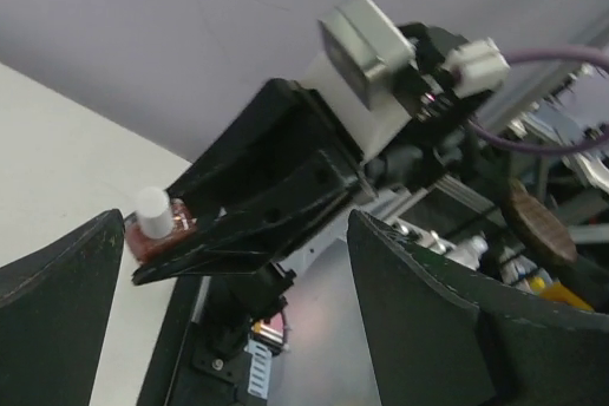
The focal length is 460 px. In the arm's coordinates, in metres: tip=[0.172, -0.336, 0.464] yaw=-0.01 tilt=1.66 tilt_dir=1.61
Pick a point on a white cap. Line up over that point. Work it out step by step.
White cap: at (155, 215)
Spot straight below the gripper: below the image
Offset right in the image ~ -0.009 m
Offset up in the image ~ 0.041 m
Image right, in the arm's axes = (cos(yaw), sin(yaw)) = (cos(-0.01), sin(-0.01)) = (1.000, -0.010)
Image up, in the arm's axes = (-sin(yaw), cos(yaw)) = (0.010, 1.000)
Move = offset right * image right + offset up * image up = -0.009 * (1.000, -0.010) + 0.041 * (0.010, 1.000) = (-0.009, 0.041) m
New position = tip + move = (0.172, -0.336) + (-0.009, 0.041) = (0.163, -0.295) m
Length of the move = sqrt((-0.009)**2 + 0.041**2) = 0.042 m
Lined up already (within 0.02 m)? 0.042 >= 0.02, so no
